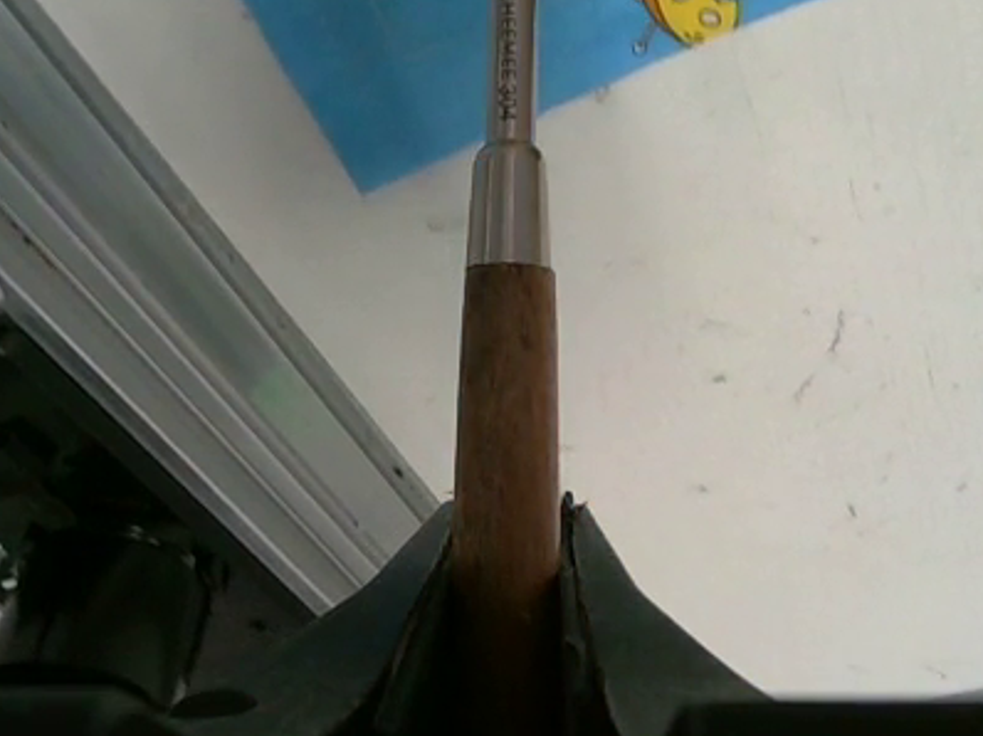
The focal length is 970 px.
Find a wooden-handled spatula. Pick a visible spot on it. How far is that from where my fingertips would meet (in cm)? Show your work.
Where the fingertips would meet: pixel (515, 520), depth ≈ 14.9 cm
Wooden-handled spatula: pixel (505, 371), depth ≈ 11.0 cm
Forward = object depth − fingertip depth = 11.0 − 14.9 = -3.9 cm
Right of the fingertips ≈ 0.1 cm
Down from the fingertips ≈ -2.1 cm
Distance = √(forward² + right² + down²) = √((-3.9)² + 0.1² + (-2.1)²) = 4.4 cm
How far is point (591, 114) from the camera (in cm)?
23.2
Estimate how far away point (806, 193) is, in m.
0.248
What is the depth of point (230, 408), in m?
0.305
